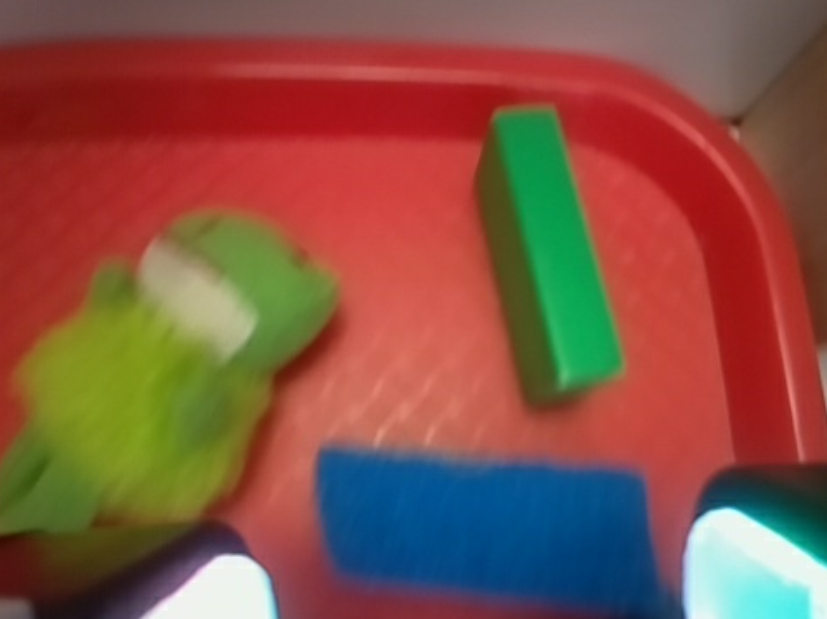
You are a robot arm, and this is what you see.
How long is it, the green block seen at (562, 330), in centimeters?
6.3 centimeters
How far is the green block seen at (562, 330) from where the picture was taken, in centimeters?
11.2 centimeters
